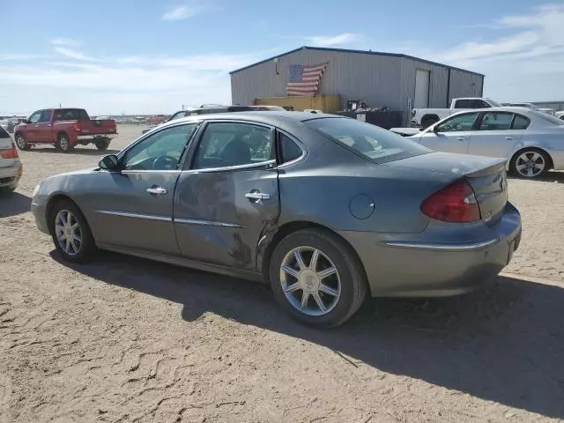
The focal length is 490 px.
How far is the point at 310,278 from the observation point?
3.43 meters

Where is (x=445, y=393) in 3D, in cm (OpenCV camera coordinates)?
(91, 101, 271)

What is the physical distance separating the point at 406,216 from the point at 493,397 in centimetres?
112

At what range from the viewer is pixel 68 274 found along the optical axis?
471cm

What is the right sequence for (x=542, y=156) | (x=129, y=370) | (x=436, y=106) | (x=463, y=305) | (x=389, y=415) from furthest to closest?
(x=436, y=106) → (x=542, y=156) → (x=463, y=305) → (x=129, y=370) → (x=389, y=415)

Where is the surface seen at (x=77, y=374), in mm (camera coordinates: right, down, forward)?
(-1249, 1001, 2975)

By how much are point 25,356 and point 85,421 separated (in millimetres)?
947

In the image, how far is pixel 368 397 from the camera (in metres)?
2.69

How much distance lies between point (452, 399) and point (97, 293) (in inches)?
118

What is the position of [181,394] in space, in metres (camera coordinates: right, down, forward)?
(-0.57, 1.04, 2.76)

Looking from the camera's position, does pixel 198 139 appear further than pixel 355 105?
No

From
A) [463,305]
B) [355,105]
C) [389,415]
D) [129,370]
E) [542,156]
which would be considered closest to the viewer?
[389,415]

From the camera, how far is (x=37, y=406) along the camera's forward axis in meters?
2.69

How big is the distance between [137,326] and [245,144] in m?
1.61

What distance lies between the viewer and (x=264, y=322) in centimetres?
364

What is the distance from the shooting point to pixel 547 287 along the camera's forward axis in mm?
4074

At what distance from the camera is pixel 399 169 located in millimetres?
3221

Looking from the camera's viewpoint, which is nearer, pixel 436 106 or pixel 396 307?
pixel 396 307

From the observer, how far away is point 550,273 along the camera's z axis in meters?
4.40

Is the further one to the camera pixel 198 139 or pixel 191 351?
pixel 198 139

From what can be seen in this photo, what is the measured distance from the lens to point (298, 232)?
3398 mm

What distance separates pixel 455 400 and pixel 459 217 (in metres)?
1.07

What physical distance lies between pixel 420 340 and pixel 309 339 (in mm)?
752
